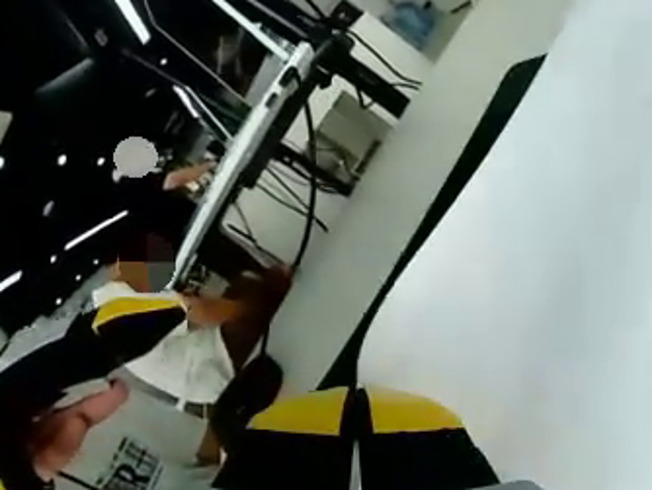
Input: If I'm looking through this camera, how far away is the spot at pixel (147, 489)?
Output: 52.9 cm
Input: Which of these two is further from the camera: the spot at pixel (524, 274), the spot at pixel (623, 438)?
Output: The spot at pixel (524, 274)
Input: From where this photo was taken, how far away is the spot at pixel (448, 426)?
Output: 8.8 cm
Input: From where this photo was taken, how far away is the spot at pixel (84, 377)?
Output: 17.6 cm
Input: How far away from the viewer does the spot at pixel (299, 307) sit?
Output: 39.0 cm
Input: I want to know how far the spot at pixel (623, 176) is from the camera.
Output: 12.7 cm
